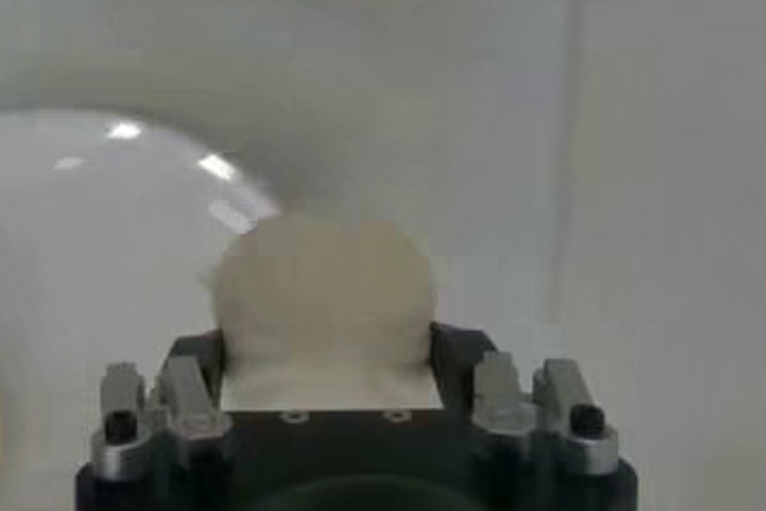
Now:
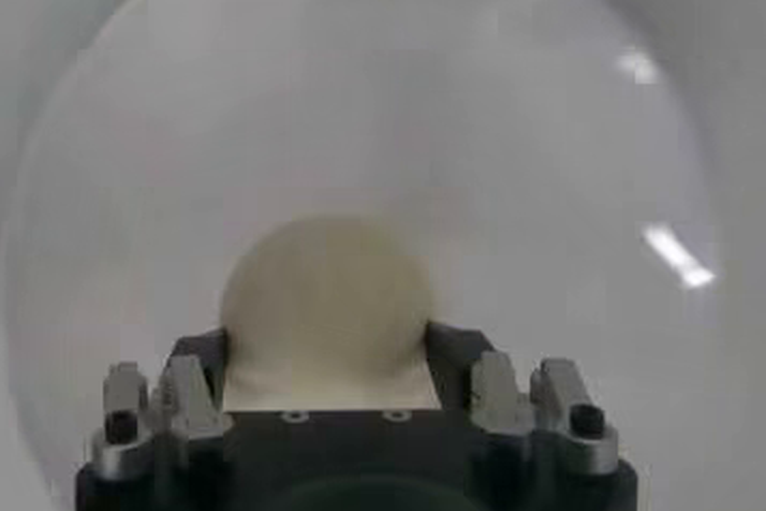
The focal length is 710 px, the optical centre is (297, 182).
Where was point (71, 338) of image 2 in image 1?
out of view
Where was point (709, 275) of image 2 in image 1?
hidden
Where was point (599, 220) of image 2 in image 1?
hidden
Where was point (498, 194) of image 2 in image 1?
[161, 323]
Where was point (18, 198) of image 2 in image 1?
out of view
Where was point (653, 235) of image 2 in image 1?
hidden
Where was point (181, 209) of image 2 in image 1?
out of view
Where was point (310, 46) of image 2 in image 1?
out of view
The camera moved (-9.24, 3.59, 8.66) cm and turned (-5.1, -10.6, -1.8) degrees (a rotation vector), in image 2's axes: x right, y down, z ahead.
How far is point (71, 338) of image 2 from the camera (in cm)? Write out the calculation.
In image 1: out of view, so can't triangulate
Estimated depth ≈ 27.5 cm
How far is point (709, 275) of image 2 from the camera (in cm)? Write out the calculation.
In image 1: hidden, so can't triangulate
Estimated depth ≈ 33.0 cm
